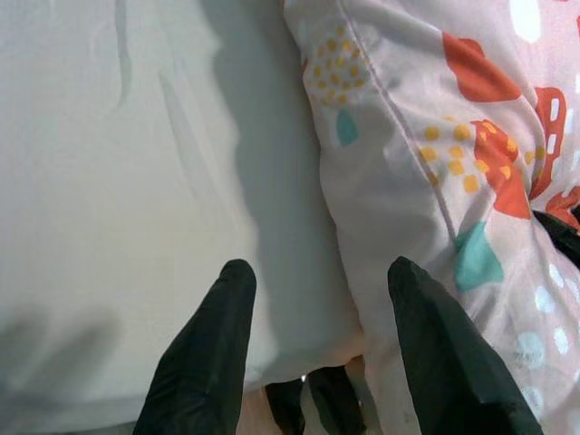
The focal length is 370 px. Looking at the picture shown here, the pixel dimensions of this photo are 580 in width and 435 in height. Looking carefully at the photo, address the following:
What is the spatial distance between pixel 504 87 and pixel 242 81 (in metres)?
0.187

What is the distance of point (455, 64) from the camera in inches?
8.57

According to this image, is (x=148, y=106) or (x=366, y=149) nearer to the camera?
(x=366, y=149)

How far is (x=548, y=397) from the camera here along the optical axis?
166 millimetres

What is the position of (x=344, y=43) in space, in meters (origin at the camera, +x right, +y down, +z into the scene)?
(0.032, -0.105, 0.224)

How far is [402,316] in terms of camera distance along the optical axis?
0.303 feet

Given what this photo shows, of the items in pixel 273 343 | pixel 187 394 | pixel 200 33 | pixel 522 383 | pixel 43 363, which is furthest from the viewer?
pixel 200 33

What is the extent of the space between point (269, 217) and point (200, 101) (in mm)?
104

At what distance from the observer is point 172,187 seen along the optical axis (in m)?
0.253

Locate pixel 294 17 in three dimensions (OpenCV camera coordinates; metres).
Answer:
(0.002, -0.142, 0.263)

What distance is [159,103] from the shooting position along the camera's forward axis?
26.9 cm

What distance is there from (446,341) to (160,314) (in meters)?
0.194

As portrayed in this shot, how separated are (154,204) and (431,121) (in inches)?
7.04

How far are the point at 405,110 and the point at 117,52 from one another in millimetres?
211

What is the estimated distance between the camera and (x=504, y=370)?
0.066 m

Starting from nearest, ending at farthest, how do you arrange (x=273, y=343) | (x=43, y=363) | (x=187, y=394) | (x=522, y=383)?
1. (x=187, y=394)
2. (x=522, y=383)
3. (x=43, y=363)
4. (x=273, y=343)

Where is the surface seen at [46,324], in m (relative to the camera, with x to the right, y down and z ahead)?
(-0.136, 0.061, 0.203)

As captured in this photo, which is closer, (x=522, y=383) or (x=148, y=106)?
(x=522, y=383)

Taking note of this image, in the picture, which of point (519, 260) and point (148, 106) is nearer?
point (519, 260)

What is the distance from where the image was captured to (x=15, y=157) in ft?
0.729

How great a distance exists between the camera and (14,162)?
22.1cm

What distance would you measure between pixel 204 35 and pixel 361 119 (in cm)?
16.6

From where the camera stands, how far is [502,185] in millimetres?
198
